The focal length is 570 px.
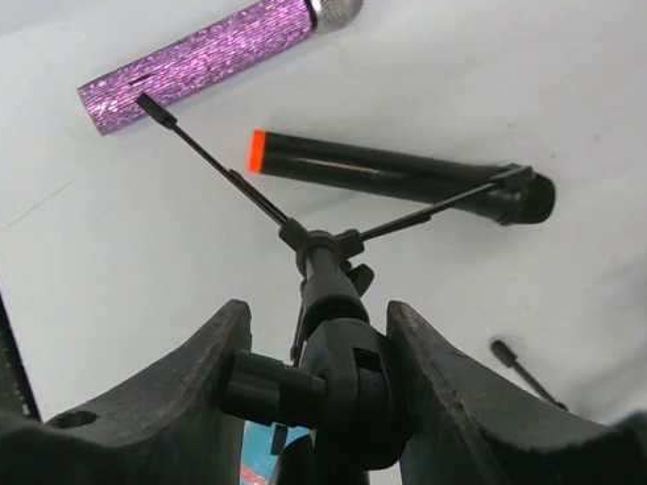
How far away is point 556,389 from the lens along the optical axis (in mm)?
455

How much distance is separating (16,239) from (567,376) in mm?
435

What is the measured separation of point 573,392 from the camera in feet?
1.499

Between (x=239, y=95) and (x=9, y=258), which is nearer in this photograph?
(x=9, y=258)

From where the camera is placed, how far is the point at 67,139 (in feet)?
1.386

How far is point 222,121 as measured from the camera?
44.8 centimetres

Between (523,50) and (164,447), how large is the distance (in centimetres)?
53.8

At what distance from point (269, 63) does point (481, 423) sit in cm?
43.6

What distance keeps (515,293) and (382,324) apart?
0.118 metres

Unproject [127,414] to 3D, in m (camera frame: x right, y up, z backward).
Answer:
(-0.026, -0.023, -0.075)

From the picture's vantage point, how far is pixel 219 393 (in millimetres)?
91

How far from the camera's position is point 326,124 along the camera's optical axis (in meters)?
0.465

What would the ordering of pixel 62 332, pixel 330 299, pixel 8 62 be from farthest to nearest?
pixel 8 62
pixel 62 332
pixel 330 299

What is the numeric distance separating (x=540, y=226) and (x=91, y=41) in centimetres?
39.7

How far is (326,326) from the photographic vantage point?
13.6 centimetres

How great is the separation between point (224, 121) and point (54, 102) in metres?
0.128

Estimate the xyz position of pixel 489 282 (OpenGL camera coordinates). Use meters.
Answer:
(0.135, -0.033, -0.463)

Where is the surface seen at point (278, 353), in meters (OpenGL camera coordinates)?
(-0.033, -0.082, -0.418)

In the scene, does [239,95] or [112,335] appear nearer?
[112,335]

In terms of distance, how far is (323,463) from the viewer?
0.373ft

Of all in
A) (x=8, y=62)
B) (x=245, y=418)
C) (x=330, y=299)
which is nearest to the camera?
(x=245, y=418)

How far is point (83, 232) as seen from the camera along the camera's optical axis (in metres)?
0.410

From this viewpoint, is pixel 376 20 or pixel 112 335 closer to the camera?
pixel 112 335
